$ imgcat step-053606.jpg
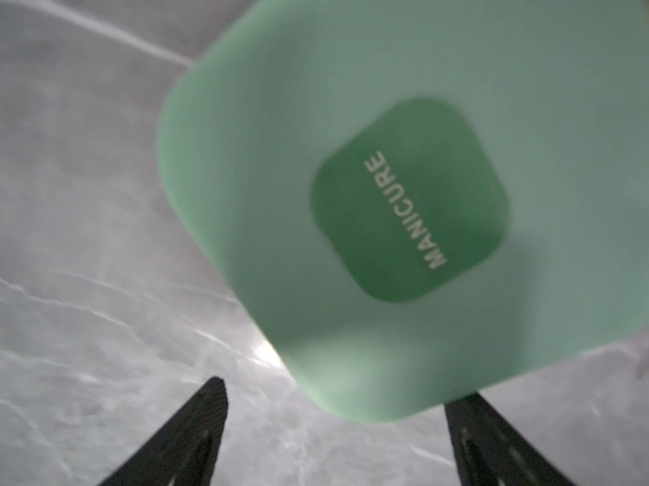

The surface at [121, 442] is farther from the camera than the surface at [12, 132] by five centimetres.
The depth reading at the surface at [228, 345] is twelve centimetres.
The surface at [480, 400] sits eight centimetres from the camera.
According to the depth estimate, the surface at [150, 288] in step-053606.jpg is twelve centimetres from the camera.
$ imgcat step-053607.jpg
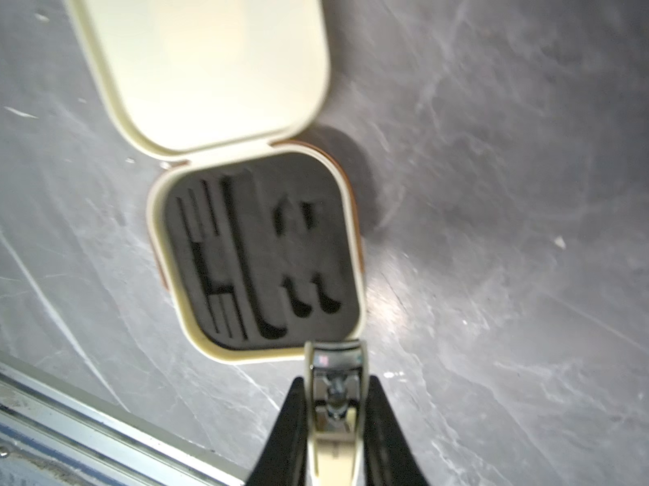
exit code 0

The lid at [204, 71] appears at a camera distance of thirteen centimetres.
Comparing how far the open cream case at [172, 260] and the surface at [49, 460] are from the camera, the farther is the surface at [49, 460].
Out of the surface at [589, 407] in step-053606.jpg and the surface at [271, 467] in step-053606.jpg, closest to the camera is the surface at [589, 407] in step-053606.jpg.
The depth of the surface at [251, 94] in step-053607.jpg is thirteen centimetres.
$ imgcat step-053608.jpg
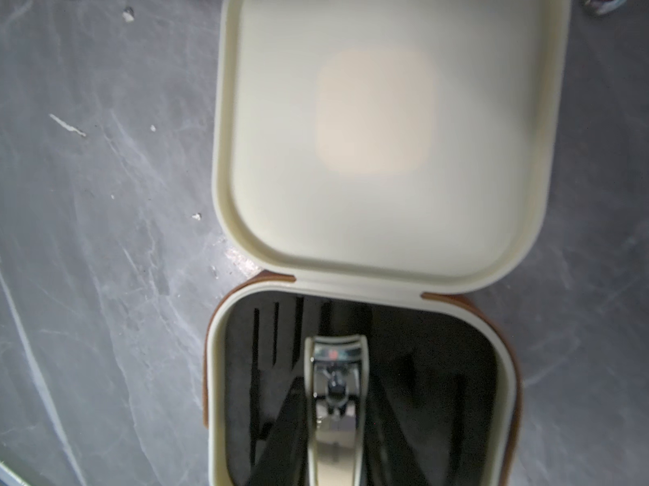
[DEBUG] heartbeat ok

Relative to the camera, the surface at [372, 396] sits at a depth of eight centimetres.
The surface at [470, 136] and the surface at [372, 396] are eight centimetres apart.
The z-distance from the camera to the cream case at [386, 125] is ten centimetres.
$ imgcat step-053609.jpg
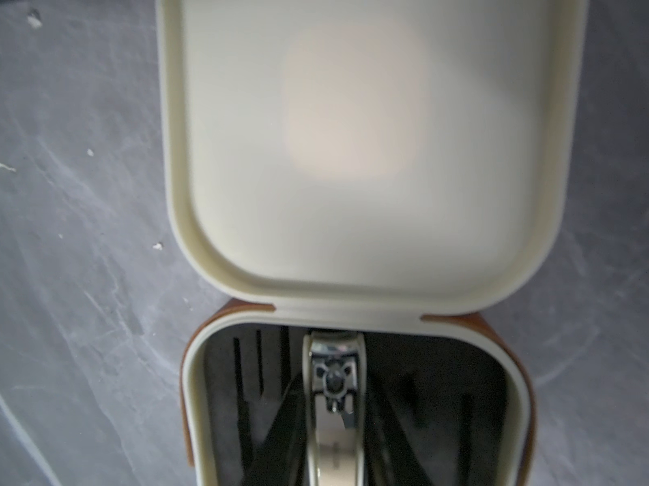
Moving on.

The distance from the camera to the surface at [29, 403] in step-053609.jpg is eleven centimetres.
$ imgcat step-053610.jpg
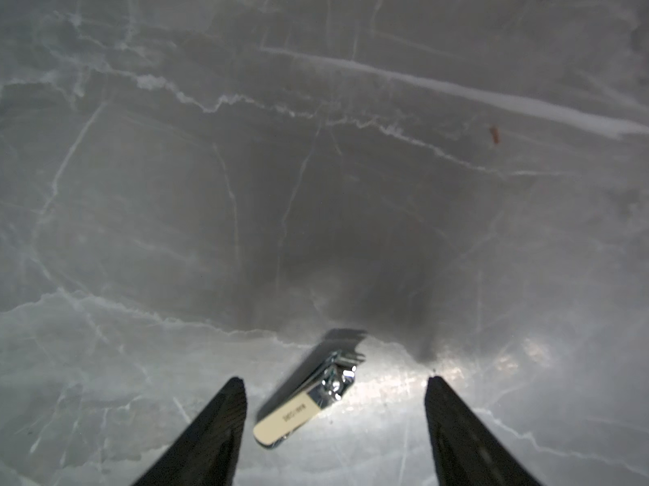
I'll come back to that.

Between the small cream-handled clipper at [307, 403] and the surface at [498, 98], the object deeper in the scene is the small cream-handled clipper at [307, 403].
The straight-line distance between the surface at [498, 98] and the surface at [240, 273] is eleven centimetres.
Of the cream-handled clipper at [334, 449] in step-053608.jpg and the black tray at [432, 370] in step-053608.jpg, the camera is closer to the cream-handled clipper.
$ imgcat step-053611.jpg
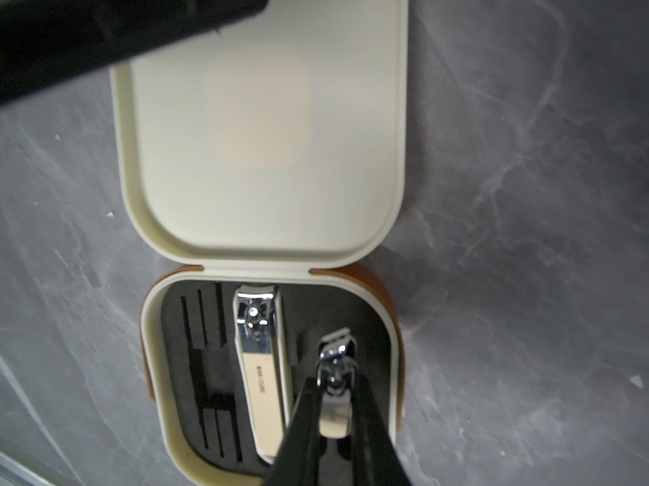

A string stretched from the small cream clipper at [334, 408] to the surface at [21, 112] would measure seventeen centimetres.
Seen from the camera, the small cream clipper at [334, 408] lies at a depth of nine centimetres.
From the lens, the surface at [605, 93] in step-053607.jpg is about twelve centimetres away.
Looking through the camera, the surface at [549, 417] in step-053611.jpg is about twelve centimetres away.
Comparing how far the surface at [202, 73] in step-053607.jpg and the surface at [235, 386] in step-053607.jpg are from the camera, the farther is the surface at [235, 386] in step-053607.jpg.
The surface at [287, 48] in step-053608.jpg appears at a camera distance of ten centimetres.
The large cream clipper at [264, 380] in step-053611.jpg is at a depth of eleven centimetres.
